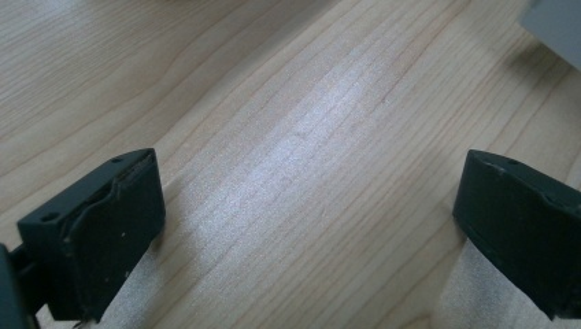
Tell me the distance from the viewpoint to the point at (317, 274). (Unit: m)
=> around 0.093 m
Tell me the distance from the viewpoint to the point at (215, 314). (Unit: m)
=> around 0.089 m
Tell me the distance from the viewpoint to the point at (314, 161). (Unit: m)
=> around 0.108 m
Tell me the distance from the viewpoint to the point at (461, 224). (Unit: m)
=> around 0.095 m
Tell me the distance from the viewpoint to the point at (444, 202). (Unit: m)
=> around 0.103 m
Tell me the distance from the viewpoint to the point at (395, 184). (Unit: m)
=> around 0.105 m
